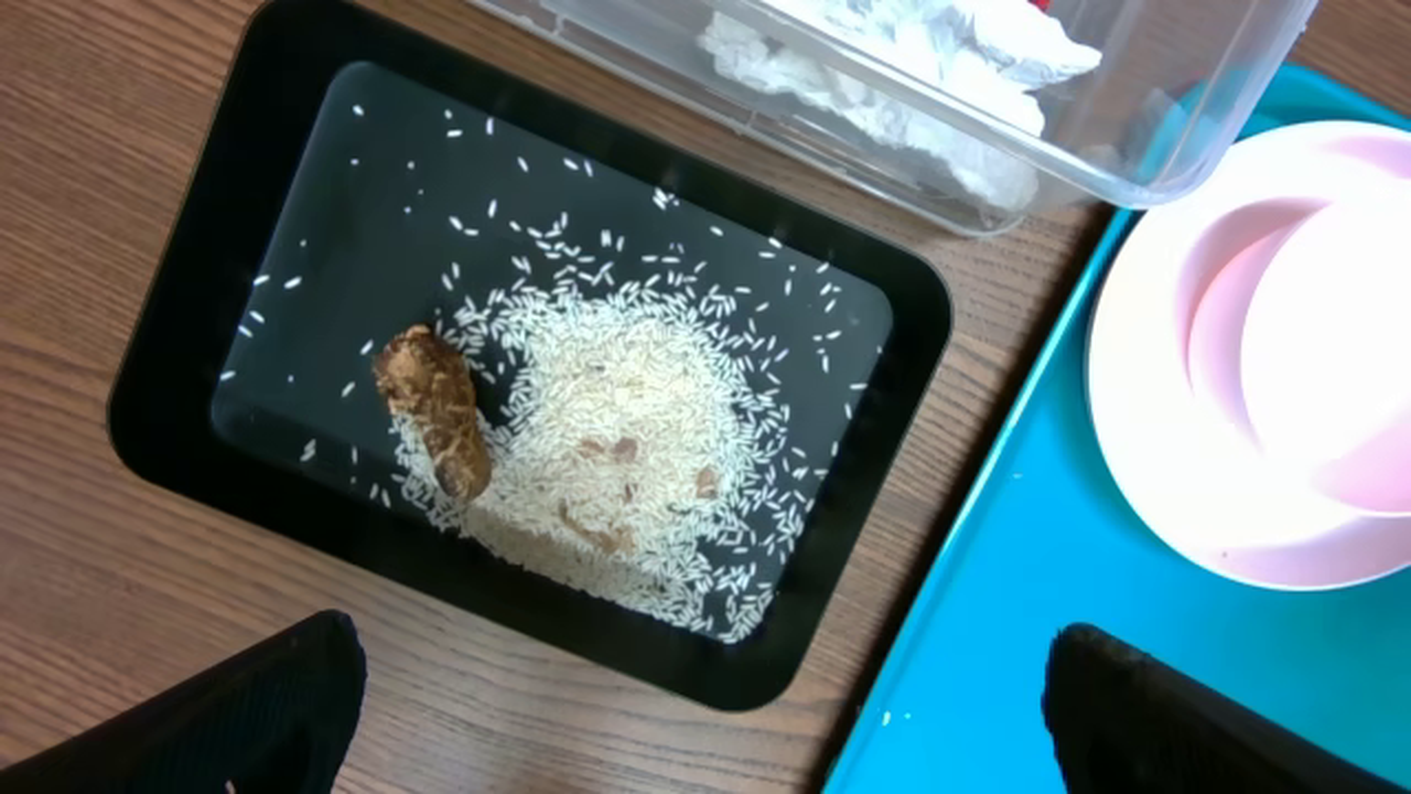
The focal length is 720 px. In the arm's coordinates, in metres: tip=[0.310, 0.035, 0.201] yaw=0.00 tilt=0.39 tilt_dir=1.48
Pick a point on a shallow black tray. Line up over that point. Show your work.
Shallow black tray: pixel (179, 433)
Going straight down, the gripper lands at: (685, 446)
Gap right in the image ≈ -0.200 m
Gap up in the image ≈ 0.004 m
Image right, in the arm's axes = (cos(yaw), sin(yaw)) = (cos(0.00), sin(0.00)) = (1.000, 0.000)
Image up, in the arm's axes = (-sin(yaw), cos(yaw)) = (0.000, 1.000)
Move = gap right × image right + gap up × image up = -0.200 × (1.000, 0.000) + 0.004 × (0.000, 1.000) = (-0.200, 0.004) m
New position = tip + move = (0.310, 0.035) + (-0.200, 0.004) = (0.110, 0.039) m
Length of the move = √((-0.200)² + 0.004²) = 0.200 m
Lined up already (within 0.02 m)? 0.200 ≥ 0.02, so no
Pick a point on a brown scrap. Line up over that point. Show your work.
Brown scrap: pixel (419, 365)
Going straight down, the gripper lands at: (685, 446)
Gap right in the image ≈ -0.101 m
Gap up in the image ≈ 0.032 m
Image right, in the arm's axes = (cos(yaw), sin(yaw)) = (cos(0.00), sin(0.00)) = (1.000, 0.000)
Image up, in the arm's axes = (-sin(yaw), cos(yaw)) = (0.000, 1.000)
Move = gap right × image right + gap up × image up = -0.101 × (1.000, 0.000) + 0.032 × (0.000, 1.000) = (-0.101, 0.032) m
New position = tip + move = (0.310, 0.035) + (-0.101, 0.032) = (0.209, 0.067) m
Length of the move = √((-0.101)² + 0.032²) = 0.106 m
Lined up already (within 0.02 m)? 0.106 ≥ 0.02, so no
